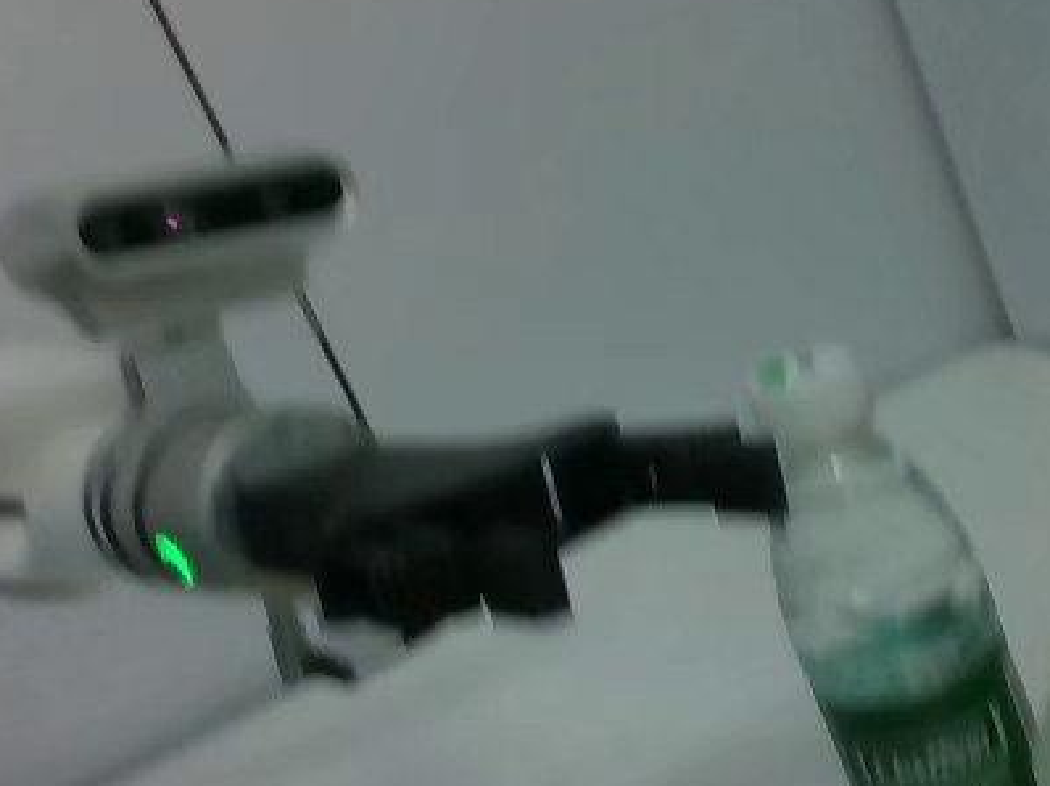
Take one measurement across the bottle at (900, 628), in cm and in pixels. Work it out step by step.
Actual size ≈ 5.6 cm
Endpoints: (805, 667), (988, 593)
Size in pixels = √((988 - 805)² + (667 - 593)²) = 197 px
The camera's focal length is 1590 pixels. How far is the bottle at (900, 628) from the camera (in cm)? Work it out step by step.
Distance from the camera = focal length · actual size / size in pixels = 1590 · 5.6 / 197 = 45.2 cm
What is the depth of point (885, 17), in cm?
88.0
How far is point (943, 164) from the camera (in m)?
0.910
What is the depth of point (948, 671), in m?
0.446
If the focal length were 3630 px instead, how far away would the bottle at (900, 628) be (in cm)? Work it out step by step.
Distance from the camera = focal length · actual size / size in pixels = 3630 · 5.6 / 197 = 103.2 cm
